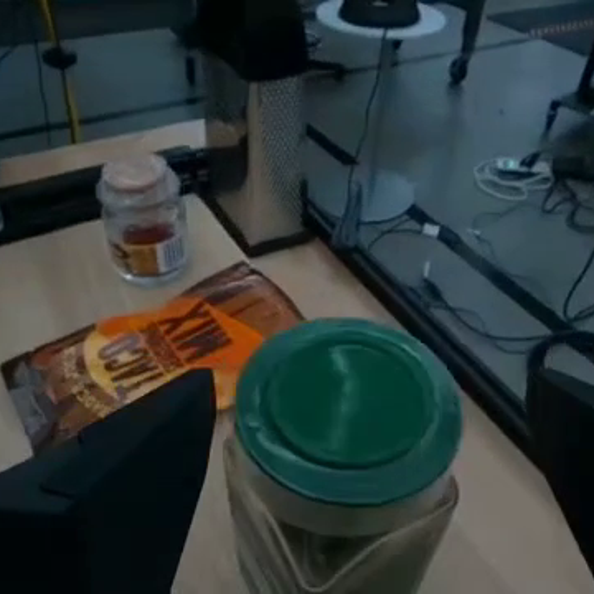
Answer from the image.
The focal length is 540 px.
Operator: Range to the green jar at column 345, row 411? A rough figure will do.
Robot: Around 99 millimetres.
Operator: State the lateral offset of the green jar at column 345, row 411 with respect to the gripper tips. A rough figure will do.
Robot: Should be 6 millimetres left.
